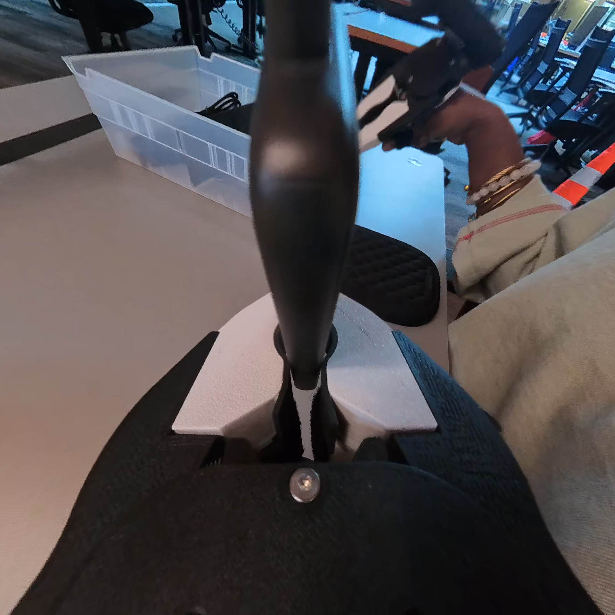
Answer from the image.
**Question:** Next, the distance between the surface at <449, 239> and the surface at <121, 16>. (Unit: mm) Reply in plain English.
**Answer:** 2835 millimeters or so.

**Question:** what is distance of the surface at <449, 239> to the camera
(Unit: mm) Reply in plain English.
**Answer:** Close to 1669 millimeters.

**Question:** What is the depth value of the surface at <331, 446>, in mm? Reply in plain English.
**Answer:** Estimated at 188 millimeters.

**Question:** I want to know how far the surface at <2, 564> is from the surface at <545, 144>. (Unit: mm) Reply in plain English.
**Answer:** roughly 4582 millimeters

